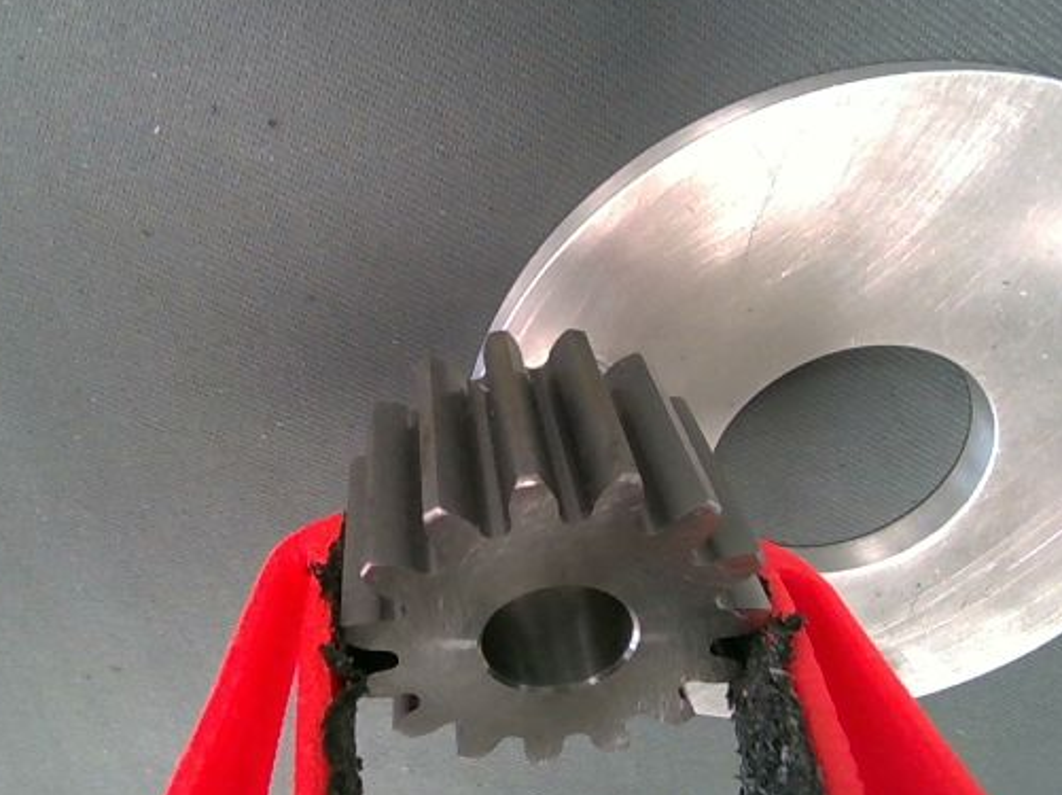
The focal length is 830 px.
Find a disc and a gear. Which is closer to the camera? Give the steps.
Disc: pixel (931, 208), depth ≈ 12.1 cm
Gear: pixel (550, 562), depth ≈ 7.4 cm
Compare the depths: 7.4 < 12.1
Answer: gear
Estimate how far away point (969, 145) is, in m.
0.117
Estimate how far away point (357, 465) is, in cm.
8.6
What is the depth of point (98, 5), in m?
0.113
